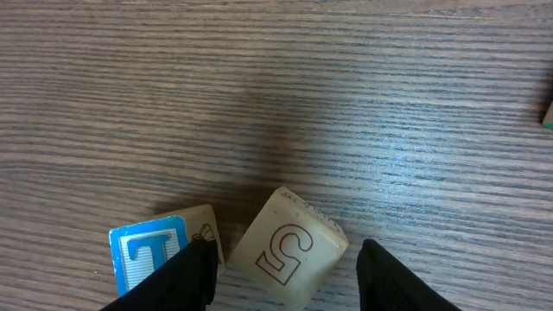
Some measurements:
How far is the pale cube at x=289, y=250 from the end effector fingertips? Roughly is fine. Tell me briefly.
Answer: That's about 7 mm.
